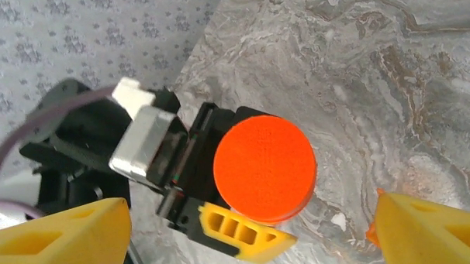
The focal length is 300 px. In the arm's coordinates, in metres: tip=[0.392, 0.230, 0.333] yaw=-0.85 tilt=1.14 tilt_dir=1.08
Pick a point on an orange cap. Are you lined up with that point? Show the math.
Orange cap: at (264, 161)
Spot straight below the gripper: (444, 260)
Gap right in the picture: about -0.020 m
Gap up in the picture: about 0.031 m
Picture right, in the arm's axes = (cos(yaw), sin(yaw)) = (cos(-0.85), sin(-0.85)) = (0.660, -0.751)
Picture up, in the arm's axes = (-sin(yaw), cos(yaw)) = (0.751, 0.660)
Move = gap right * picture right + gap up * picture up = -0.020 * (0.660, -0.751) + 0.031 * (0.751, 0.660) = (0.010, 0.035) m
Target = tip + move = (0.392, 0.230) + (0.010, 0.035) = (0.402, 0.265) m
Length of the move = sqrt(0.010^2 + 0.035^2) = 0.036 m
Lined up (within 0.02 m)? 0.036 >= 0.02, so no
